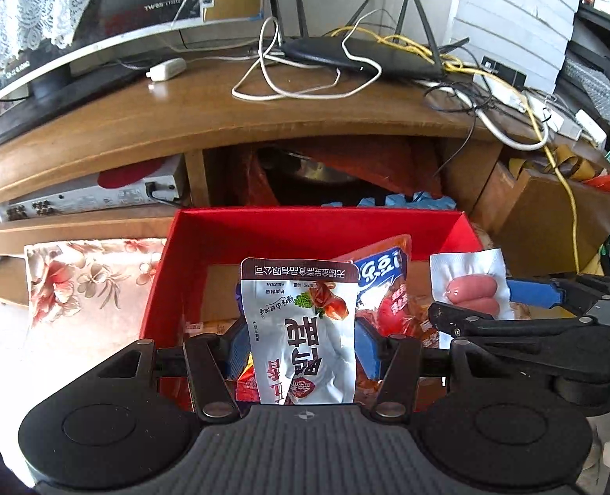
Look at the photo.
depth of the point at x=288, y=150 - 352 mm
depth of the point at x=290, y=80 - 320 mm
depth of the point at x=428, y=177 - 463 mm
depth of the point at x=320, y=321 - 149 mm
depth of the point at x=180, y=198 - 319 mm
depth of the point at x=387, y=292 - 214 mm
